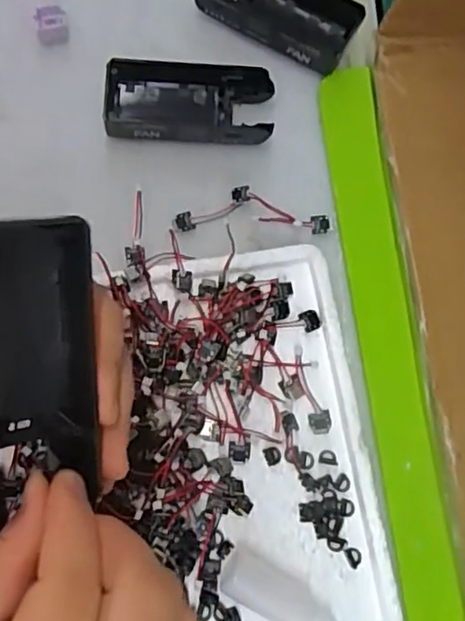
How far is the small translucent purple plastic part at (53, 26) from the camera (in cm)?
40.9
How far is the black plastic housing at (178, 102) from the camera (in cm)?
39.6
